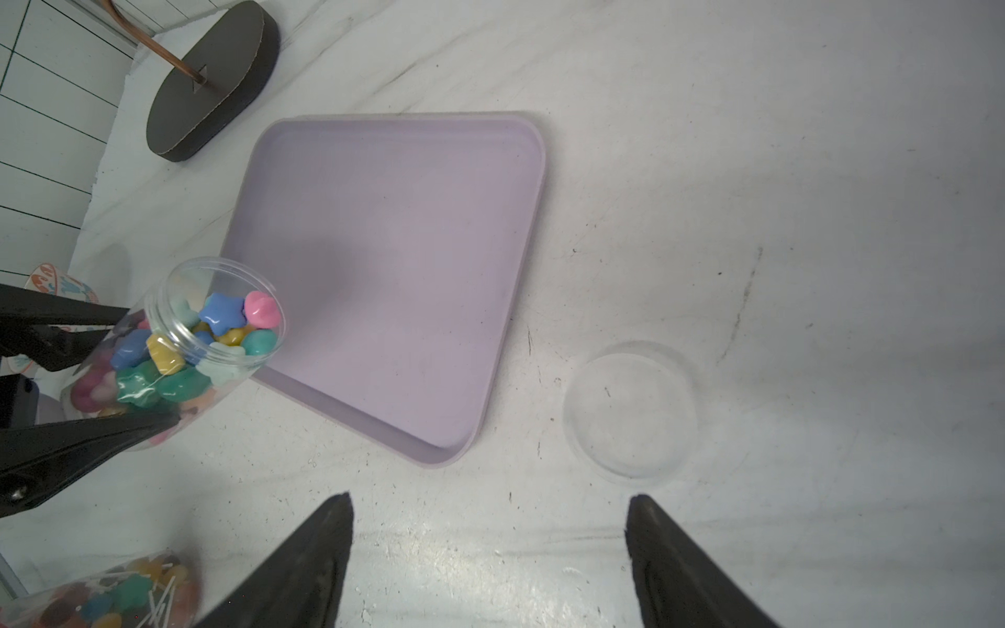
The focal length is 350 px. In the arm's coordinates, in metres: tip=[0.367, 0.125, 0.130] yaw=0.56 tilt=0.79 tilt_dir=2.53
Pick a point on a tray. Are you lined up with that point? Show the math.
Tray: at (390, 260)
Going straight down, the gripper lands at: (565, 461)
Error right in the image ≈ -0.126 m
Error up in the image ≈ 0.130 m
Image right, in the arm's axes = (cos(yaw), sin(yaw)) = (cos(0.56), sin(0.56)) = (0.847, 0.531)
Image up, in the arm's axes = (-sin(yaw), cos(yaw)) = (-0.531, 0.847)
Move = error right × image right + error up × image up = -0.126 × (0.847, 0.531) + 0.130 × (-0.531, 0.847) = (-0.176, 0.043) m
New position = tip + move = (0.367, 0.125) + (-0.176, 0.043) = (0.191, 0.168) m
Distance to move = √((-0.176)² + 0.043²) = 0.181 m
Lined up (within 0.02 m)? 0.181 ≥ 0.02, so no
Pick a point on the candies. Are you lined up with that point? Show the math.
Candies: at (224, 325)
Going straight down, the gripper lands at: (565, 461)
Error right in the image ≈ -0.165 m
Error up in the image ≈ 0.067 m
Image right, in the arm's axes = (cos(yaw), sin(yaw)) = (cos(0.56), sin(0.56)) = (0.847, 0.531)
Image up, in the arm's axes = (-sin(yaw), cos(yaw)) = (-0.531, 0.847)
Move = error right × image right + error up × image up = -0.165 × (0.847, 0.531) + 0.067 × (-0.531, 0.847) = (-0.175, -0.031) m
New position = tip + move = (0.367, 0.125) + (-0.175, -0.031) = (0.192, 0.094) m
Distance to move = √((-0.175)² + (-0.031)²) = 0.178 m
Lined up (within 0.02 m)? 0.178 ≥ 0.02, so no
